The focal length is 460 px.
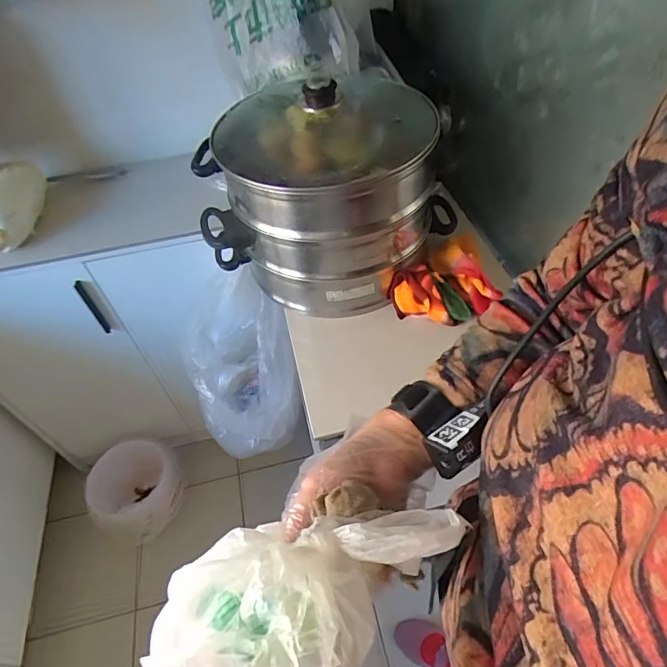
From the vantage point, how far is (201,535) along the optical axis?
136.5 centimetres

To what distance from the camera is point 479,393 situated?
367 millimetres

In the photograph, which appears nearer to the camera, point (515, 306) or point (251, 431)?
point (515, 306)

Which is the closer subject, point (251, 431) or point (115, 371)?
point (251, 431)

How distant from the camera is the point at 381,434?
363 millimetres

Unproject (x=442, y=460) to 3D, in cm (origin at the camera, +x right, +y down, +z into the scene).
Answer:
(7.6, 9.0, 32.4)

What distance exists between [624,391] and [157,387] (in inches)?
48.73

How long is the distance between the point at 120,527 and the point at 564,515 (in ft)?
4.39

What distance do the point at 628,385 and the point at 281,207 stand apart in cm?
46.7

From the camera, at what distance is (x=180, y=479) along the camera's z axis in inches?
54.51

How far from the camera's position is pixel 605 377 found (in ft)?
0.73

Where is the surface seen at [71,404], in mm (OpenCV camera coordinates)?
(-692, 187, 1215)

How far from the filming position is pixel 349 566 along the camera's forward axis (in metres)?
0.26

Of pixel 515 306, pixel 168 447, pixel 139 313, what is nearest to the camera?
pixel 515 306

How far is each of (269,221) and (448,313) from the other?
290 mm

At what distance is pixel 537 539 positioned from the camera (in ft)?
0.77

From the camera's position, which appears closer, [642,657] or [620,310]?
[642,657]

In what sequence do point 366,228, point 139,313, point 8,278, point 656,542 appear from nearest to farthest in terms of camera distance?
1. point 656,542
2. point 366,228
3. point 8,278
4. point 139,313

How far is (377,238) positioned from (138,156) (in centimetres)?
86.6

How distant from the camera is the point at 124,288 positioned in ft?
3.20

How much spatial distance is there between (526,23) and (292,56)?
13.77 inches

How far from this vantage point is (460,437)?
0.32 m

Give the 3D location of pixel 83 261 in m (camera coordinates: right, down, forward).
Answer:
(-0.504, -0.144, 0.926)
